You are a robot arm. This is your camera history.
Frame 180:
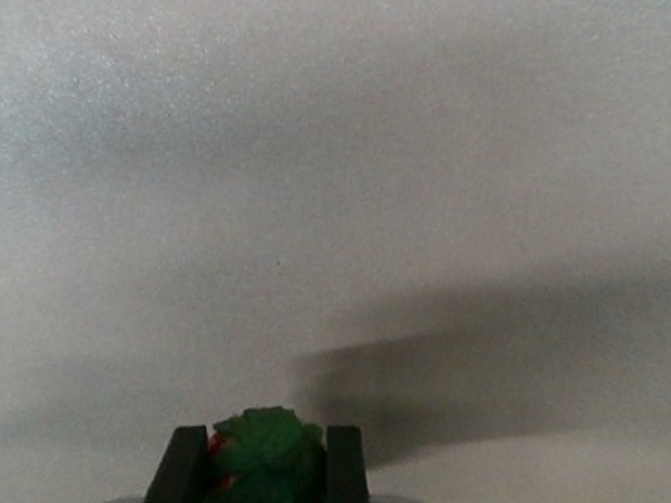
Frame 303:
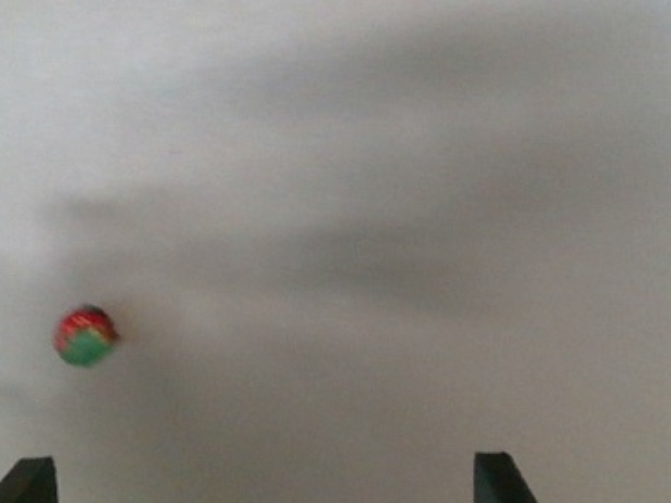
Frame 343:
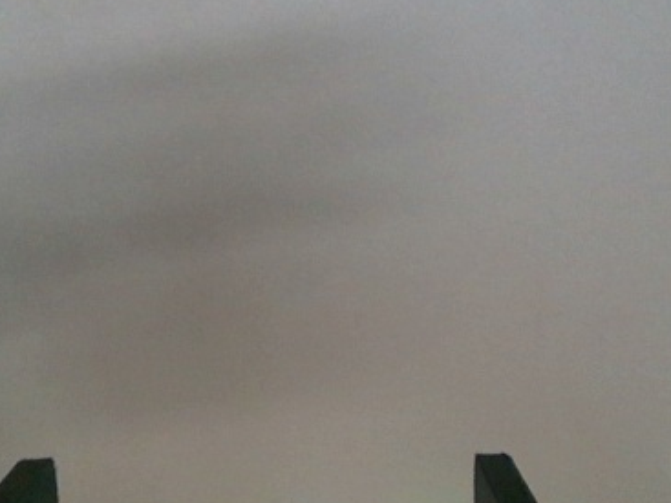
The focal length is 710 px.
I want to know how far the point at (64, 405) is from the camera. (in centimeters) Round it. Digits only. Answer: 66
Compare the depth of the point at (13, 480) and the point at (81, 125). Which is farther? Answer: point at (81, 125)
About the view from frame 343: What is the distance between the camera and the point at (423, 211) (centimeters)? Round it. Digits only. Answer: 58
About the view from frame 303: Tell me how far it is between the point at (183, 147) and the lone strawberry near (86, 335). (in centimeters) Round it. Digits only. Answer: 14
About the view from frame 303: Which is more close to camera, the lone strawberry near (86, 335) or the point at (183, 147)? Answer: point at (183, 147)
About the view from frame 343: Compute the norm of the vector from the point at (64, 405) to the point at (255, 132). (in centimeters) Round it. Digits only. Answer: 32
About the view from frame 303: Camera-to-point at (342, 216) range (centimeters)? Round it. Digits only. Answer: 33
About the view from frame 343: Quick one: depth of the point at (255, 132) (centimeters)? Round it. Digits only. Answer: 55
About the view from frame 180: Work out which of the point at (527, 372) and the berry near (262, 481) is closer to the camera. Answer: berry near (262, 481)
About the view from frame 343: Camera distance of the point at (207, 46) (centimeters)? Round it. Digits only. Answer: 52
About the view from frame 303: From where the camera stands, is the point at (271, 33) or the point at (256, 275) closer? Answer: point at (271, 33)
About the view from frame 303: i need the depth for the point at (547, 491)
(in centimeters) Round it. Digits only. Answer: 34
